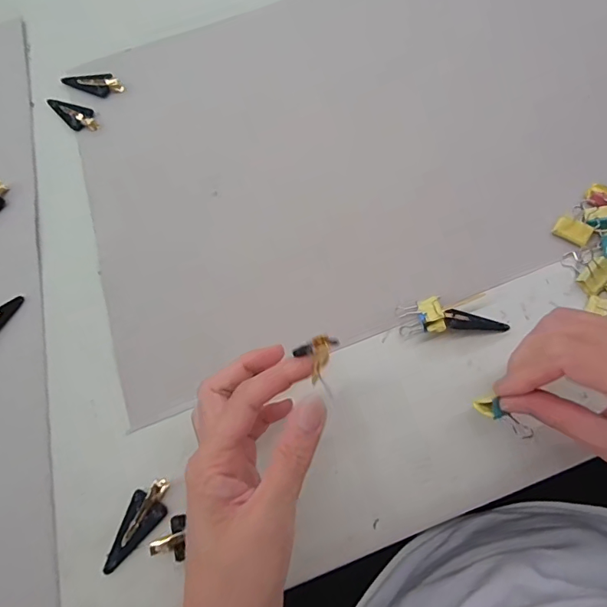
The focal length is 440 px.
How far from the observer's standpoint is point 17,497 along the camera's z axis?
0.358m

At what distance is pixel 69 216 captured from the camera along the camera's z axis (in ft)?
1.348

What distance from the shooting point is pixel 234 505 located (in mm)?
241

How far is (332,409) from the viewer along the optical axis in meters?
0.333

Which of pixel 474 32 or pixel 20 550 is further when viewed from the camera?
pixel 474 32

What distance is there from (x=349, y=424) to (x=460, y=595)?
0.171 metres

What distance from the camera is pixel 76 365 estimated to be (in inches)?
14.81

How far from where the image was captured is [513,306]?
0.326m

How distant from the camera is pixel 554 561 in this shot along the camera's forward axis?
350 mm

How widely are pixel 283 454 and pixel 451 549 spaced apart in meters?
0.268

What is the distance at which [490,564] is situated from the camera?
0.368 meters

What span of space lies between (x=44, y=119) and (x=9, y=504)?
33.3 centimetres

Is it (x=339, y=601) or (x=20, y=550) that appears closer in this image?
(x=20, y=550)

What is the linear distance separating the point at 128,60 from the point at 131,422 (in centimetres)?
34.9

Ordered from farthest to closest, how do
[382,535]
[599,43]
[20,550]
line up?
[599,43]
[20,550]
[382,535]

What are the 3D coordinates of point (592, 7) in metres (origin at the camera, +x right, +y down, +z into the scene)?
(0.305, -0.311, 0.390)

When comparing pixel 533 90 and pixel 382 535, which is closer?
pixel 382 535

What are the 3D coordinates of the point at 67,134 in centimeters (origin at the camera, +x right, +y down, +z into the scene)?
(-22.1, -16.5, 43.4)

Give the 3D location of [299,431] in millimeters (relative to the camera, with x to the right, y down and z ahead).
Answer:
(1, 65, 240)

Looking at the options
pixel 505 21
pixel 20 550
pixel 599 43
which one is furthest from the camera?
pixel 505 21

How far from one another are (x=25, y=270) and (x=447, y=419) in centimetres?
36.8

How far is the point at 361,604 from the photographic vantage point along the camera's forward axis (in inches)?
17.54

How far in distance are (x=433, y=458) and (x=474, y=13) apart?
48.5 cm
